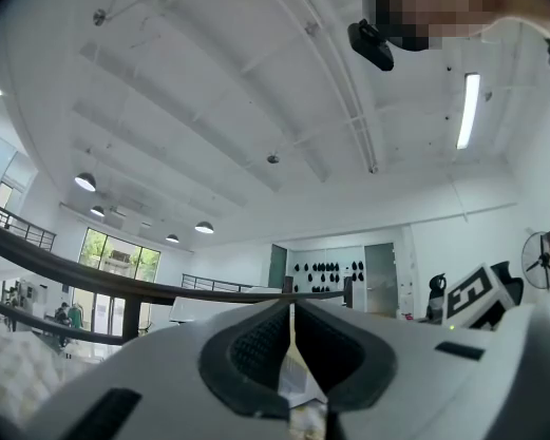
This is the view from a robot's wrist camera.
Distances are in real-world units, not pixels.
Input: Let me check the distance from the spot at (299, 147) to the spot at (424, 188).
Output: It's about 2.634 metres.
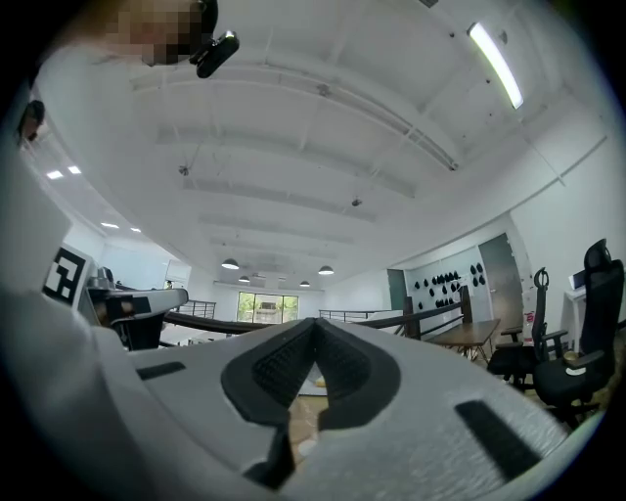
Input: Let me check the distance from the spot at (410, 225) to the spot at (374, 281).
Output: It's about 2.296 metres.
